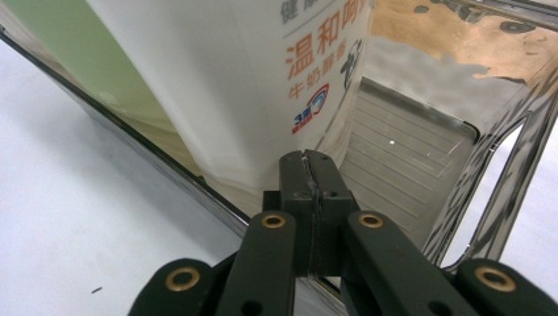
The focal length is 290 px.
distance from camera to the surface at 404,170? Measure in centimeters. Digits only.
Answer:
18.1
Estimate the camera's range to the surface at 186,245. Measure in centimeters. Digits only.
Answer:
16.9
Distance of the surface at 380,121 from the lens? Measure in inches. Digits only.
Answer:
7.9
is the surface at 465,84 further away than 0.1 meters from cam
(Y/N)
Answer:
Y
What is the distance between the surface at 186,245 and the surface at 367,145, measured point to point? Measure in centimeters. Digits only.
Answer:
13.1
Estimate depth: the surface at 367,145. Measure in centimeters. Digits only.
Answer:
19.2
